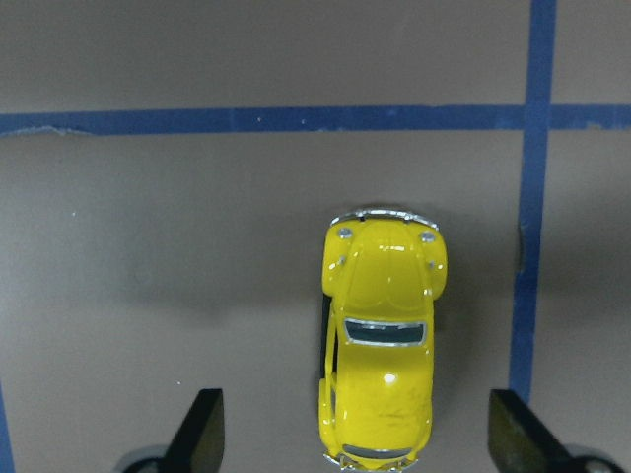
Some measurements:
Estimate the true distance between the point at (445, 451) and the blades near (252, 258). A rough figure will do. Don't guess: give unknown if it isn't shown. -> unknown
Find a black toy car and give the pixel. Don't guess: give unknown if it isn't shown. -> unknown
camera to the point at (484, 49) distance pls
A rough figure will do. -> approx. 18 cm
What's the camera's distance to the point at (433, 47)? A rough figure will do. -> approx. 18 cm
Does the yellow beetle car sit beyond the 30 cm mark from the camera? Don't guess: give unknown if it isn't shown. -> no
